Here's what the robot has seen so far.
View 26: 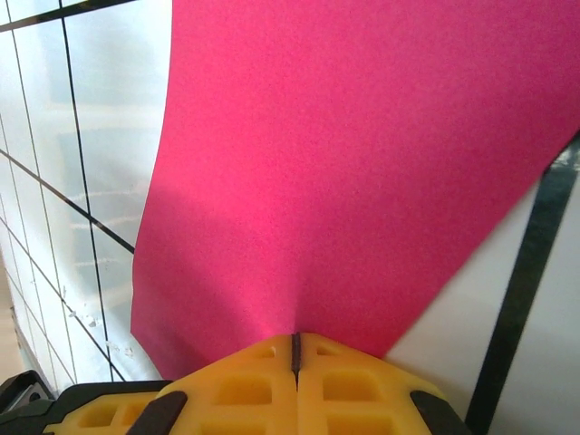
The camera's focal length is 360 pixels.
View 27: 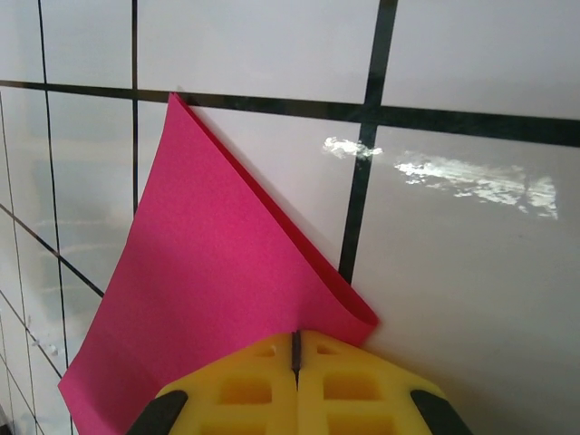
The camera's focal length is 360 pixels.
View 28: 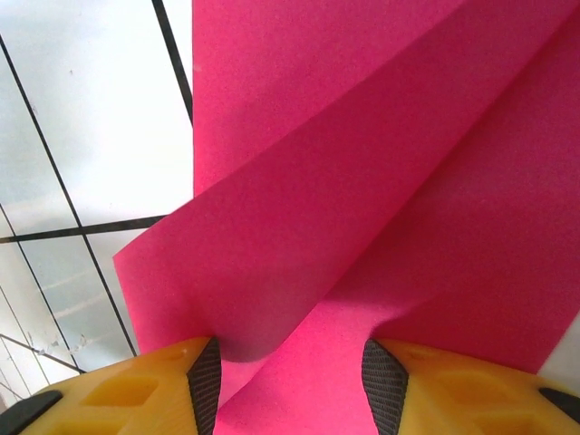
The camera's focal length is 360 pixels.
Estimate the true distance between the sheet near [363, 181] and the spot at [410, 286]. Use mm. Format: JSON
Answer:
{"estimate_mm": 25}
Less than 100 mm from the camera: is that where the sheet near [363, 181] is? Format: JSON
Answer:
{"estimate": true}
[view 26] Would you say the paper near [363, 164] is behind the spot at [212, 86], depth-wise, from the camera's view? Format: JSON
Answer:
{"estimate": false}
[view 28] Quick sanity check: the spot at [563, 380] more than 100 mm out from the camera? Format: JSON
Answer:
{"estimate": false}
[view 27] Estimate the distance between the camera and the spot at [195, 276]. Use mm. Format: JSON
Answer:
{"estimate_mm": 122}
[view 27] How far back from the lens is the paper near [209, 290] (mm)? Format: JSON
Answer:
{"estimate_mm": 118}
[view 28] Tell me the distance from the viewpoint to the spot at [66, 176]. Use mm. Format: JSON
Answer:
{"estimate_mm": 156}
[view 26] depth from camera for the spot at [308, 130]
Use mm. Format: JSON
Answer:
{"estimate_mm": 78}
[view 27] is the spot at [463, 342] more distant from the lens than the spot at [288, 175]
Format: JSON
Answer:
{"estimate": false}
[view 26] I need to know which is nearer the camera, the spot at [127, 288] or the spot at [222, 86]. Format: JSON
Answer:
{"estimate": "spot at [222, 86]"}
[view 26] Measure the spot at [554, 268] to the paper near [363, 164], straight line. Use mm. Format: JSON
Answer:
{"estimate_mm": 35}
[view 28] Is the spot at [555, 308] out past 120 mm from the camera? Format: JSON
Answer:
{"estimate": false}
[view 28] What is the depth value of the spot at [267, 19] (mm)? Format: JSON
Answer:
{"estimate_mm": 75}
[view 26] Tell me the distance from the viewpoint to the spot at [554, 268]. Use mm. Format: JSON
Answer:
{"estimate_mm": 52}
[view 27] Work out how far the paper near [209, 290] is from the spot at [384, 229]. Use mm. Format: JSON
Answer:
{"estimate_mm": 67}
